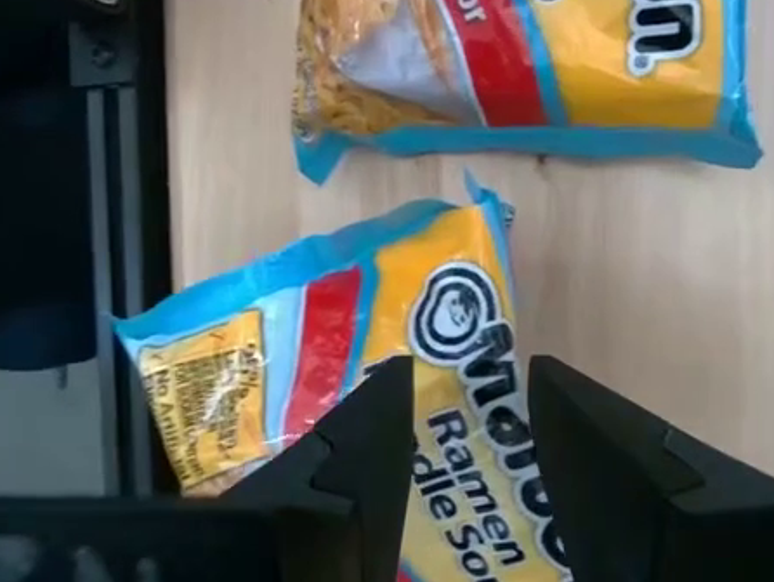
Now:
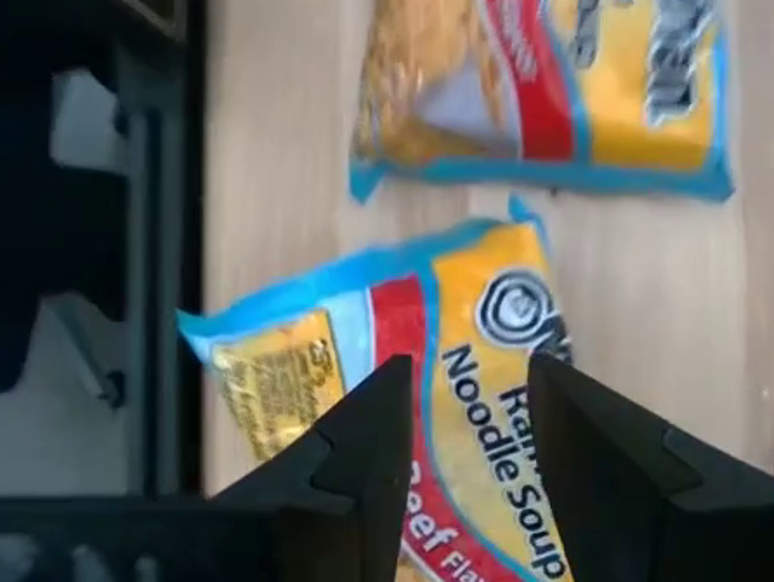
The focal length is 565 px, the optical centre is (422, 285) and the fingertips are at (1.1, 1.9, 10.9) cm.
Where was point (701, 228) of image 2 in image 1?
[730, 201]
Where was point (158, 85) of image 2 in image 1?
[110, 60]
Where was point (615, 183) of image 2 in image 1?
[611, 147]
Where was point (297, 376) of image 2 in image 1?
[222, 385]
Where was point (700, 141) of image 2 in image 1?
[708, 89]
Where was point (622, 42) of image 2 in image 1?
out of view
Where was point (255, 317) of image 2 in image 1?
[190, 317]
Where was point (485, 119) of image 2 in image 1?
[430, 77]
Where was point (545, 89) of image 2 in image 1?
[497, 31]
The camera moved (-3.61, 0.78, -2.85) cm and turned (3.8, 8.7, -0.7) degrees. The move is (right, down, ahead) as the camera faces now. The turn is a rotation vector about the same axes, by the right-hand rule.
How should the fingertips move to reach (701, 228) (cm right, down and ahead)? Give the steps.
Same point in image 1: (730, 201)
Lens distortion: small
Corrected for the turn = (730, 201) rotated by (-3.8, -8.7, 0.7) degrees = (625, 246)
Disparity in x = 625 − 701 = -76 px
Pixels from centre = 625 − 422 = 203 px
Depth = (focal length × move right − pixels from centre × move ahead) / disparity = (565 × (-3.61) − 203 × (-2.85)) / (-76) = (-2039.65 − (-578.55)) / (-76) = -1461.1 / (-76) = 19.2 cm
Right of the camera = (x − centre x) × depth / focal length = (701 − 422) × 19.2 / 565 = 9.5 cm
Down from the camera = (y − centre y) × depth / focal length = (228 − 285) × 19.2 / 565 = -1.9 cm
Offset = (right, down, depth) − fingertips = (9.5, -1.9, 19.2) − (1.1, 1.9, 10.9) = (8.4, -3.8, 8.3) cm
Between the fingers? no
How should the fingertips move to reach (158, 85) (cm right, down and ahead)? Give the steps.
Same point in image 1: (110, 60)
Lens distortion: small
Corrected for the turn = (110, 60) rotated by (-3.8, -8.7, 0.7) degrees = (0, 77)
Disparity in x = 0 − 158 = -158 px
Pixels from centre = 0 − 422 = -422 px
Depth = (focal length × move right − pixels from centre × move ahead) / disparity = (565 × (-3.61) − (-422) × (-2.85)) / (-158) = (-2039.65 − 1202.7) / (-158) = -3242.35 / (-158) = 20.5 cm
Right of the camera = (x − centre x) × depth / focal length = (158 − 422) × 20.5 / 565 = -9.6 cm
Down from the camera = (y − centre y) × depth / focal length = (85 − 285) × 20.5 / 565 = -7.3 cm
Offset = (right, down, depth) − fingertips = (-9.6, -7.3, 20.5) − (1.1, 1.9, 10.9) = (-10.7, -9.2, 9.6) cm
Between the fingers? no
